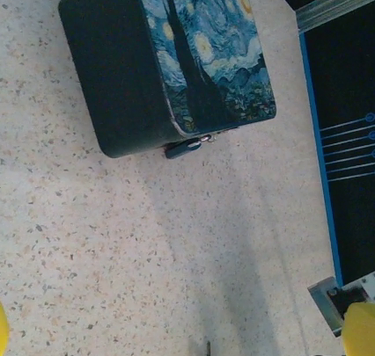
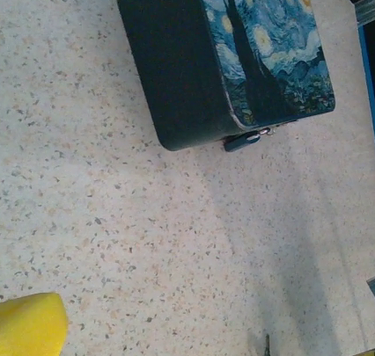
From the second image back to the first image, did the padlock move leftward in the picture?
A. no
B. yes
B
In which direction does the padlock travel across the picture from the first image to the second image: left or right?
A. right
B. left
A
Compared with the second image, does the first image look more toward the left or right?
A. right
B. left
A
